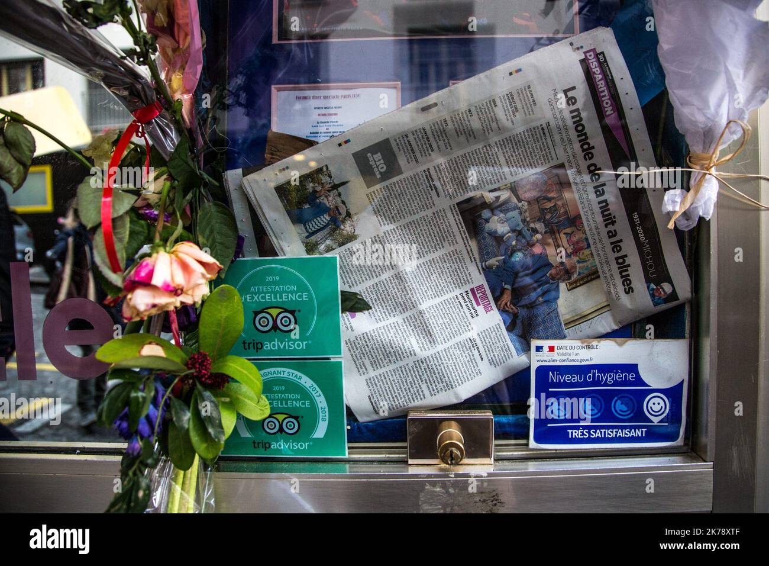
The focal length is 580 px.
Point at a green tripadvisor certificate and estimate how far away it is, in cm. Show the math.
Pixel: (295, 412)
Edge pixels: (238, 455), (341, 373)
Size in the image = √((341 - 238)² + (455 - 373)²) = 132 px
True size ≈ 13.5 cm
Depth = focal length · true size / size in the image = 580 · 13.5 / 132 = 59.3 cm
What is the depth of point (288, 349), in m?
0.587
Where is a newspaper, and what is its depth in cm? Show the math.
Pixel: (483, 225)
Edge pixels: (341, 286), (649, 145)
Size in the image = √((649 - 341)² + (286 - 145)²) = 339 px
True size ≈ 33.8 cm
Depth = focal length · true size / size in the image = 580 · 33.8 / 339 = 57.8 cm
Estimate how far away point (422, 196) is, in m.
0.575
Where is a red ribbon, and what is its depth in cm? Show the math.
Pixel: (112, 171)
Edge pixels: (109, 266), (146, 105)
Size in the image = √((146 - 109)² + (266 - 105)²) = 165 px
True size ≈ 14.3 cm
Depth = focal length · true size / size in the image = 580 · 14.3 / 165 = 50.3 cm
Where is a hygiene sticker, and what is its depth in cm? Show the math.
Pixel: (608, 394)
Edge pixels: (530, 399), (685, 387)
Size in the image = √((685 - 530)² + (399 - 387)²) = 155 px
True size ≈ 15.9 cm
Depth = focal length · true size / size in the image = 580 · 15.9 / 155 = 59.5 cm
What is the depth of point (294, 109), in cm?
58.4
